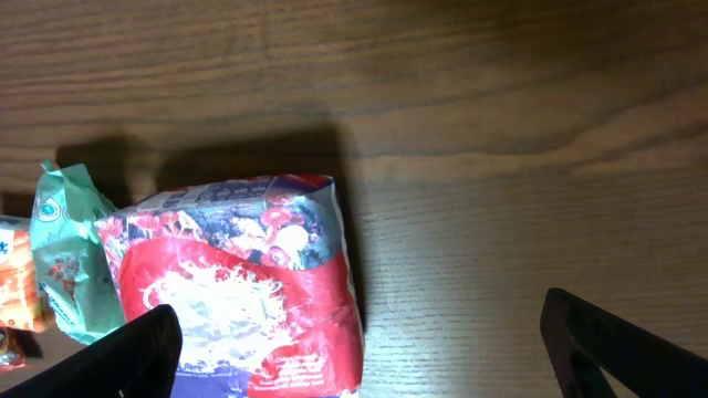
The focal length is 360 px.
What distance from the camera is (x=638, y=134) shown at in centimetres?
19.5

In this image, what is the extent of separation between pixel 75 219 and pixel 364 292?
179 mm

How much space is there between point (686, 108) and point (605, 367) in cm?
19.1

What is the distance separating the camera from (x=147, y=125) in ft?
0.757

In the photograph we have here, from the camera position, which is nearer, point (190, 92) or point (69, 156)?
point (190, 92)

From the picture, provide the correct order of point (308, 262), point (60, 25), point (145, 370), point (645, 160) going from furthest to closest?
point (60, 25), point (645, 160), point (308, 262), point (145, 370)

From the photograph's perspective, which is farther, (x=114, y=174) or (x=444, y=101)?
(x=114, y=174)

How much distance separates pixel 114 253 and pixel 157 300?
34mm

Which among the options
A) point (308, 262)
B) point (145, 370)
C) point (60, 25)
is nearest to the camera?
point (145, 370)

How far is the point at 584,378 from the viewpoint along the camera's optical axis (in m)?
0.081

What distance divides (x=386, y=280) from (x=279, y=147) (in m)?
0.109

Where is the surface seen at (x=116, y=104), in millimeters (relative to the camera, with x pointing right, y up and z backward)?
(-151, 60, -230)

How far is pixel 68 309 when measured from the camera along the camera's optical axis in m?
0.212

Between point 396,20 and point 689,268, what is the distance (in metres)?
0.221

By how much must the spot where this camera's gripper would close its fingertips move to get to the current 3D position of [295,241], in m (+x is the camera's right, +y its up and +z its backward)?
(-0.026, 0.014, -0.078)

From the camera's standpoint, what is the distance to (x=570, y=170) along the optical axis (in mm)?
204

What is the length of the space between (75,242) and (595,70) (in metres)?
0.316

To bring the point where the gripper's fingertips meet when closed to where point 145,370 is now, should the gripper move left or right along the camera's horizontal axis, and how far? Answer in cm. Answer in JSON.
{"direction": "left", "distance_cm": 4.7}

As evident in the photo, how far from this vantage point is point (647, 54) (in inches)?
7.35

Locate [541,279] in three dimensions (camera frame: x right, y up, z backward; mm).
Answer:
(117, -50, -220)

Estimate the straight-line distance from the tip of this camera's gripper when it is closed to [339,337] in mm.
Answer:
99

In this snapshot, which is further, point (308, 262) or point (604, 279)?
point (604, 279)

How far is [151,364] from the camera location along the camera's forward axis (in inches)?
3.29

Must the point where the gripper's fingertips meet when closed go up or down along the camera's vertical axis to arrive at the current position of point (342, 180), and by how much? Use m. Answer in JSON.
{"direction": "up", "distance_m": 0.045}

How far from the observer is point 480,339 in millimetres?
233

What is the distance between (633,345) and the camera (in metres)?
0.065

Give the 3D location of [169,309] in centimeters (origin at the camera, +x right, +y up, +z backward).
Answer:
(-4.7, -2.9, -9.3)
